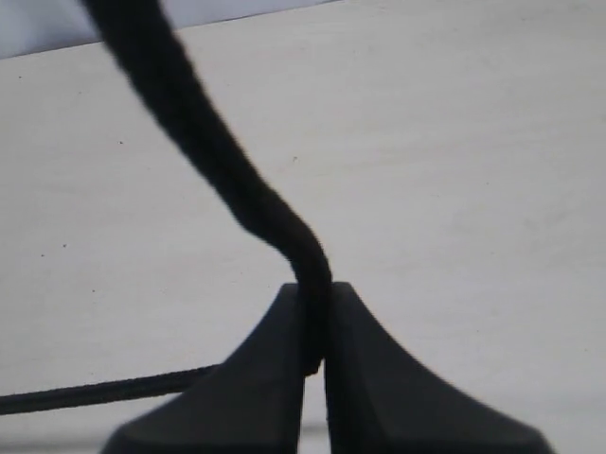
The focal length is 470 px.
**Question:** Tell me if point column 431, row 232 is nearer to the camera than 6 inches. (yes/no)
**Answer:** No

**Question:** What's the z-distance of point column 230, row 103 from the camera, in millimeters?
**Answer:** 383 millimeters

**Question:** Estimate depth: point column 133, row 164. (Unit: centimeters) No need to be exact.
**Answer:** 37 centimeters

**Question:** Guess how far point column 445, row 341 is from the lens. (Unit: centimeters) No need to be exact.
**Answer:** 26 centimeters

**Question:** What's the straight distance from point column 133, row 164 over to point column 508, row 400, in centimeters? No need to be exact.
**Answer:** 30 centimeters

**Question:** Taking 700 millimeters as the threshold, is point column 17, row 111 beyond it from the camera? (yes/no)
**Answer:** No

